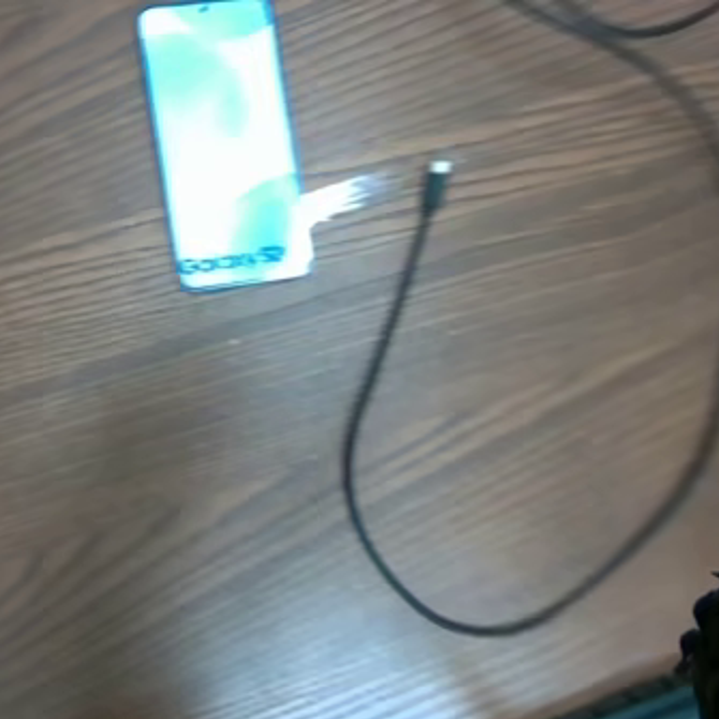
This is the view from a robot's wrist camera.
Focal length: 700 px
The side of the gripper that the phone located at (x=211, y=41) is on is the left.
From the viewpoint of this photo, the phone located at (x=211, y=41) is 0.386 m away.
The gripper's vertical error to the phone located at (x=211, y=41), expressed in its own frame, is 0.075 m up.
